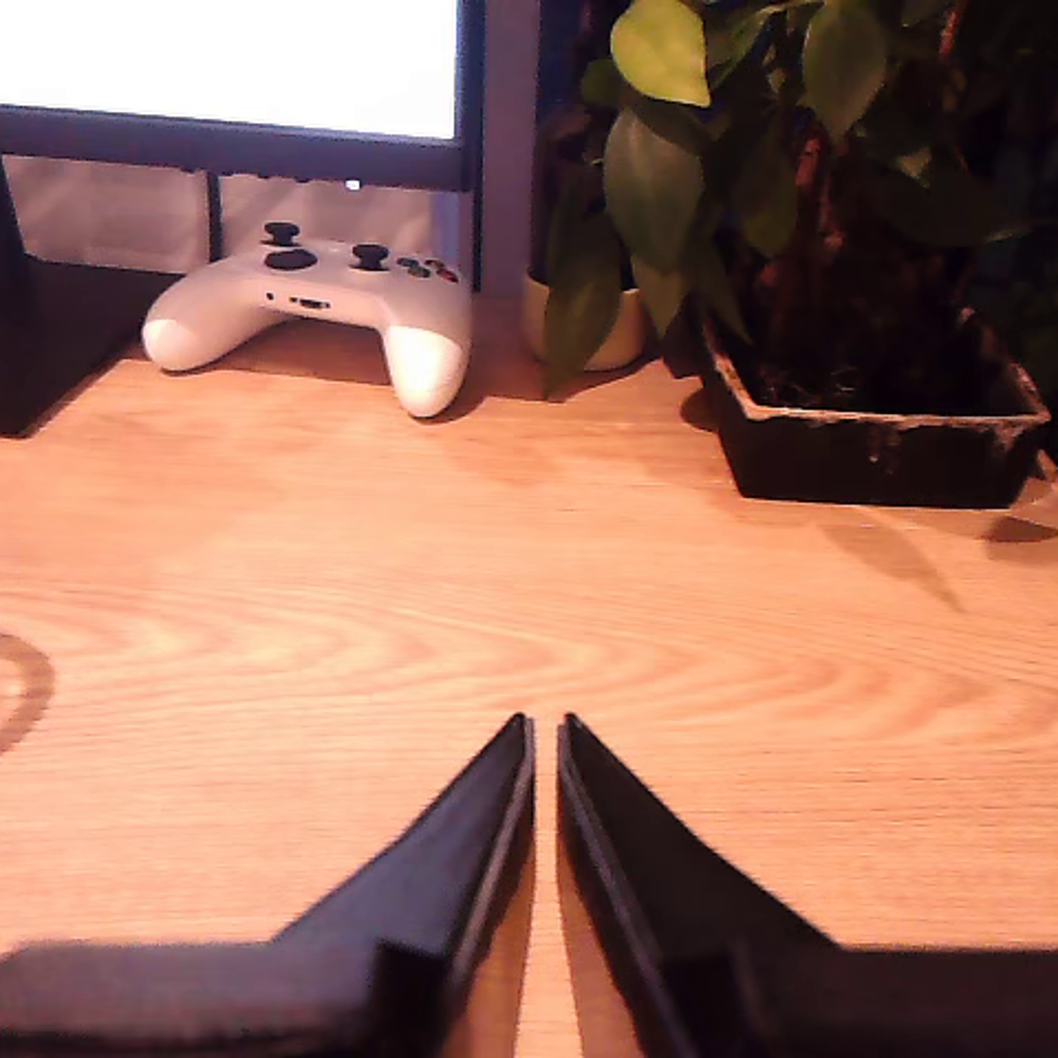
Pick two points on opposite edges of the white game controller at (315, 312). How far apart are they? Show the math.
Actual size ≈ 14.8 cm
Edge pixels: (174, 286), (470, 341)
Size in the image = √((470 - 174)² + (341 - 286)²) = 301 px
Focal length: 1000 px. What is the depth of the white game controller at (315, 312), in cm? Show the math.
Depth = focal length · actual size / size in the image = 1000 · 14.8 / 301 = 49.2 cm
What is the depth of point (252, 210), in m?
0.568
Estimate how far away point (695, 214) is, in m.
0.367
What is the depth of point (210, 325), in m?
0.477
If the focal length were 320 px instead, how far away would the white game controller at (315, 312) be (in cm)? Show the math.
Depth = focal length · actual size / size in the image = 320 · 14.8 / 301 = 15.7 cm
